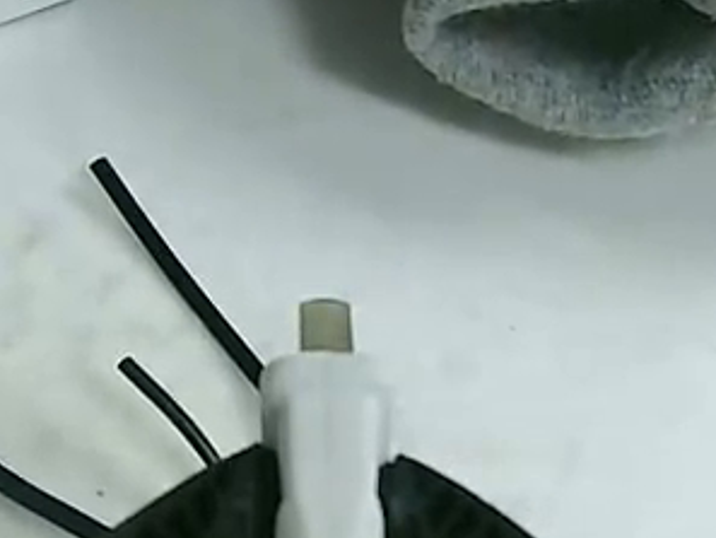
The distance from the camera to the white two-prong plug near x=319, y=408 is 13.5 cm.
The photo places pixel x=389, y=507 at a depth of 12.8 cm.
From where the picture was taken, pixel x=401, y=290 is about 33.1 cm away.
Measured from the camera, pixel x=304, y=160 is 36.1 cm away.
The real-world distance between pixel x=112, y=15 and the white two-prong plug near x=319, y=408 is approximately 28.5 cm.
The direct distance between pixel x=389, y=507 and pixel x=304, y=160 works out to 24.3 cm.
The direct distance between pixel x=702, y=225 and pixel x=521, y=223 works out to 7.2 cm.
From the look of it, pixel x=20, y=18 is 37.1 cm from the camera.
